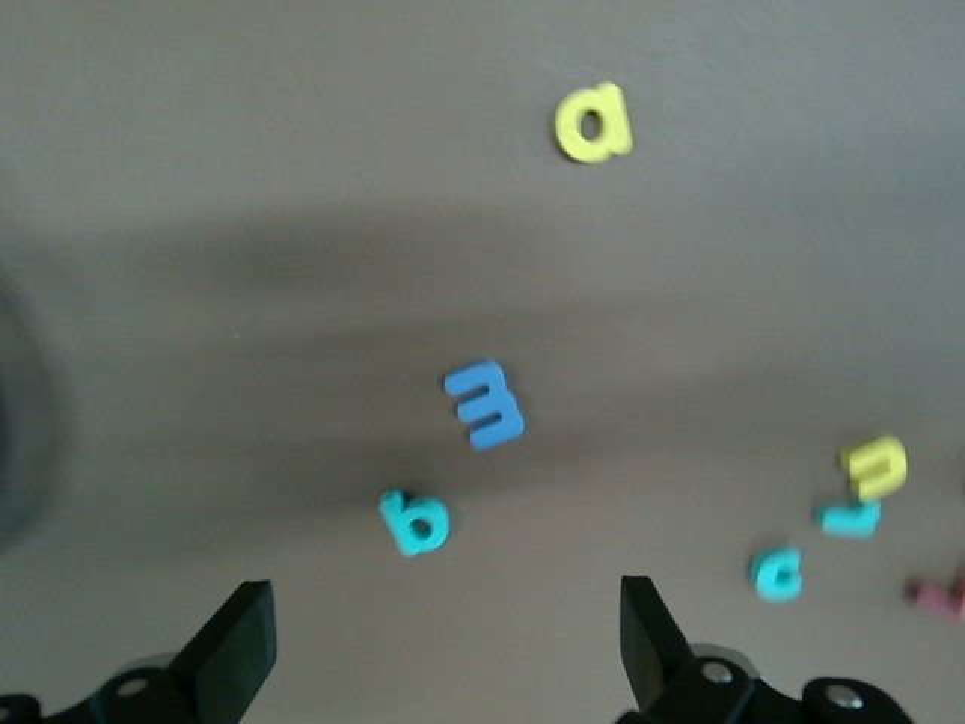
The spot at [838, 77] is 0.0 cm above the table.
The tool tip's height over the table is 10.1 cm.
